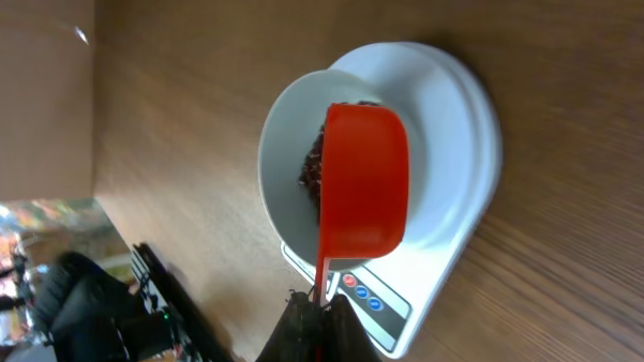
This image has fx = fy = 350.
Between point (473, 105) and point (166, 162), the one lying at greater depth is point (166, 162).
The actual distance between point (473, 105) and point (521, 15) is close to 6 centimeters.
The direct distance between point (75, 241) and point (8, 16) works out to 209 centimeters.
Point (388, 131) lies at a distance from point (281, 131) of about 15 centimeters.
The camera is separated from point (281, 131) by 25 centimeters.
